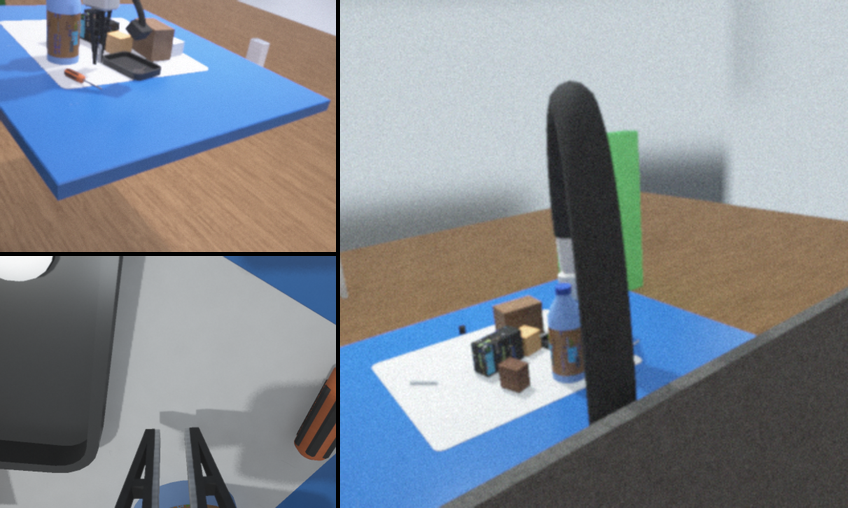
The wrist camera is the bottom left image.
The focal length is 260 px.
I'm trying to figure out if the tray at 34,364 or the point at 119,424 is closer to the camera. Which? the tray at 34,364
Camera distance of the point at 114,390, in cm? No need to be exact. 11 centimeters
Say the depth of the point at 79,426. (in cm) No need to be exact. 12 centimeters
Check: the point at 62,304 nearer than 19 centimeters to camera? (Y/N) Y
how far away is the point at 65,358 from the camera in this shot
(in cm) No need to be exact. 10 centimeters
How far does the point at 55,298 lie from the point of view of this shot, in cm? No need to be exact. 9 centimeters
